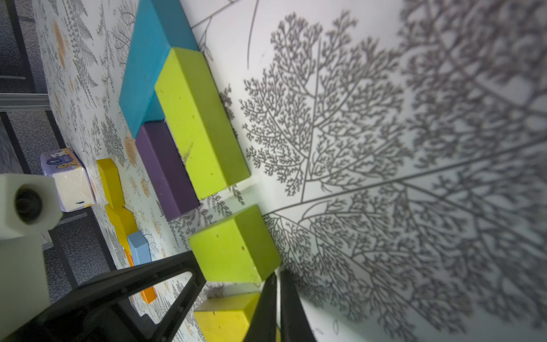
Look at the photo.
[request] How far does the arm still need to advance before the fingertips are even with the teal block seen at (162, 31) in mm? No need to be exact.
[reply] 34
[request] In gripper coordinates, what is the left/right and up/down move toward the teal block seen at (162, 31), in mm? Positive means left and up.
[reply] (49, 101)
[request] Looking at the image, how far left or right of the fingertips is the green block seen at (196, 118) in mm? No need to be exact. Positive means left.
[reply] 35
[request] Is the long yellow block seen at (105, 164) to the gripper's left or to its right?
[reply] left
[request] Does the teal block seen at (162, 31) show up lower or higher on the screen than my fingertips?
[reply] higher
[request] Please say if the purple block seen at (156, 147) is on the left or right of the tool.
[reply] left
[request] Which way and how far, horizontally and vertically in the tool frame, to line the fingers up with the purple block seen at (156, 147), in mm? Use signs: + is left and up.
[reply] (78, 46)
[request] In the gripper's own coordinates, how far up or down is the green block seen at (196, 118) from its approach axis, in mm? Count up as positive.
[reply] 71
